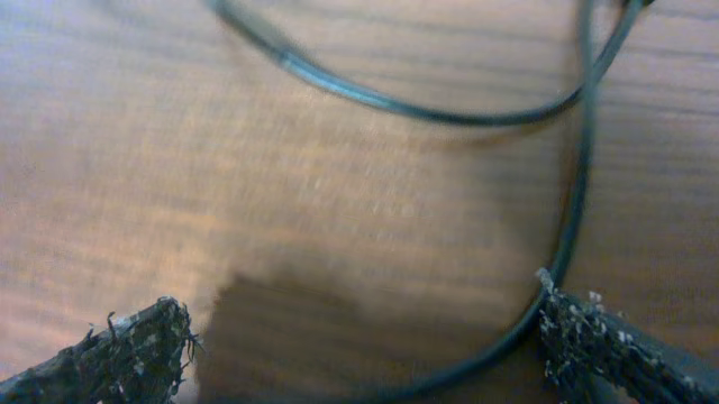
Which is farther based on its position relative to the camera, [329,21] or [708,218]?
[329,21]

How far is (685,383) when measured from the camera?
0.188 feet

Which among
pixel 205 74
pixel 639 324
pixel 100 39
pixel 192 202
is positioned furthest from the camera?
pixel 100 39

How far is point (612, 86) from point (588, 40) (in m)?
0.02

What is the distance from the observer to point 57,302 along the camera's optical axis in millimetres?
119

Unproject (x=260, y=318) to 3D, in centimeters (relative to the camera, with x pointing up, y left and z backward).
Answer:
(-3.5, 2.9, -10.8)

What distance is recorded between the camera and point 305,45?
160mm

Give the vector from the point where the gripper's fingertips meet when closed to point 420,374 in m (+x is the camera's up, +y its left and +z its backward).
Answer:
(-0.011, -0.017, -0.001)

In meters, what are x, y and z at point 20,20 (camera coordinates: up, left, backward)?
(0.097, 0.181, -0.196)

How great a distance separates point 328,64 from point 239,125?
0.04m

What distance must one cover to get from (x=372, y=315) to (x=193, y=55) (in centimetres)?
14.1

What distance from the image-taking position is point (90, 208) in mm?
134

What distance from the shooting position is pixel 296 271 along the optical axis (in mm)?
114

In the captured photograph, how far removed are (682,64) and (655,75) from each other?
1.1 centimetres

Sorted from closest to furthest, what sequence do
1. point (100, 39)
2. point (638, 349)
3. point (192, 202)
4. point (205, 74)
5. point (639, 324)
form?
point (638, 349) → point (639, 324) → point (192, 202) → point (205, 74) → point (100, 39)

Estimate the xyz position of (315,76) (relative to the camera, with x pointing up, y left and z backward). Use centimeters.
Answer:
(5.1, 1.7, -15.0)

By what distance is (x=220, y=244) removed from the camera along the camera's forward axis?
121 mm

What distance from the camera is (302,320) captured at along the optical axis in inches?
4.19

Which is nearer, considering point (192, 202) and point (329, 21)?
point (192, 202)

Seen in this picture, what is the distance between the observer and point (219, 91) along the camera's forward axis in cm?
15.4

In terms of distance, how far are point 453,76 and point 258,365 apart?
0.399 feet

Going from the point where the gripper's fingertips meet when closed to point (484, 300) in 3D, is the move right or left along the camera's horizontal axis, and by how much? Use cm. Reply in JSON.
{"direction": "right", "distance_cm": 3.7}

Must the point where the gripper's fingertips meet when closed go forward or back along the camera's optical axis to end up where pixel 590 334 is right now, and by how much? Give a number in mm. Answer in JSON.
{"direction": "back", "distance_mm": 20}

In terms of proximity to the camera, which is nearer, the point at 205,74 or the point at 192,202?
the point at 192,202

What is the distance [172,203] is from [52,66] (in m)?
0.11

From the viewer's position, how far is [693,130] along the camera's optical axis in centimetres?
11.9

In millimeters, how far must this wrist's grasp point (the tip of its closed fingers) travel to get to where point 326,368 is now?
15
